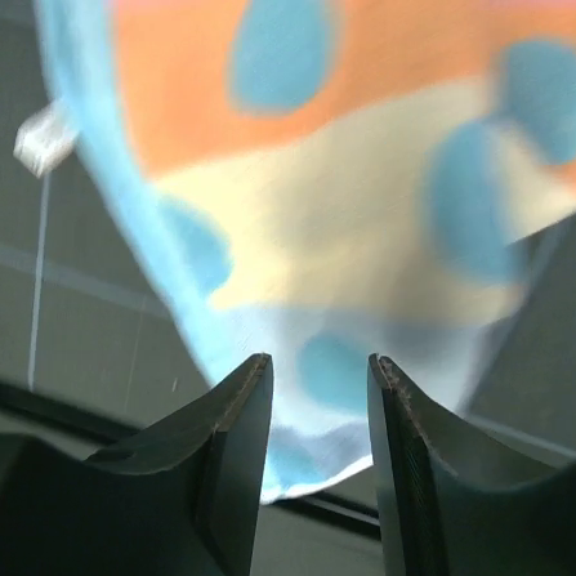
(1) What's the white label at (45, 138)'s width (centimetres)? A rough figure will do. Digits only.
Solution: 2
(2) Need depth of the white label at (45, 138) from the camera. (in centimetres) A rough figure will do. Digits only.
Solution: 21
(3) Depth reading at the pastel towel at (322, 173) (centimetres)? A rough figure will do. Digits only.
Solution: 19
